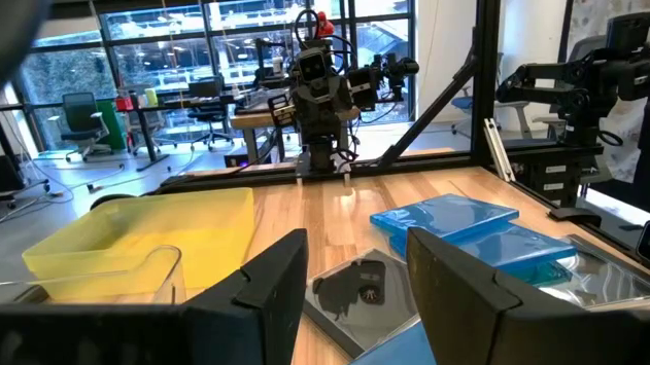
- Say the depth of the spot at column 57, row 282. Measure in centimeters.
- 41.0 cm
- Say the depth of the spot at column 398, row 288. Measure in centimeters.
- 37.6 cm
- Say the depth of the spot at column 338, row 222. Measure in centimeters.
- 55.1 cm
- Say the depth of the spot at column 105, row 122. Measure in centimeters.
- 443.3 cm
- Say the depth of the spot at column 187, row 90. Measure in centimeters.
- 413.4 cm
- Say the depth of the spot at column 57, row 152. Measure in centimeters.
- 451.2 cm
